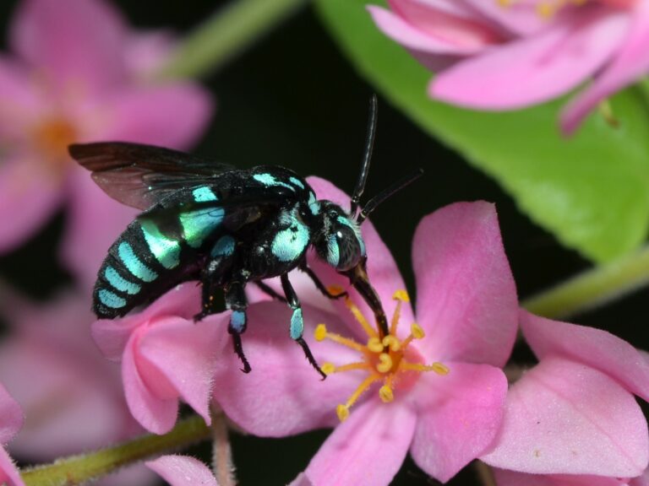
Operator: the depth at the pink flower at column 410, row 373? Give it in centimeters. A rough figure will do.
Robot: roughly 8 centimeters
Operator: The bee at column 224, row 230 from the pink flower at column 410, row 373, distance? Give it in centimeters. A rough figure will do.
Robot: roughly 1 centimeter
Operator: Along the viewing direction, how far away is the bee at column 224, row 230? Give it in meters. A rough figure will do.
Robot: roughly 0.07 meters
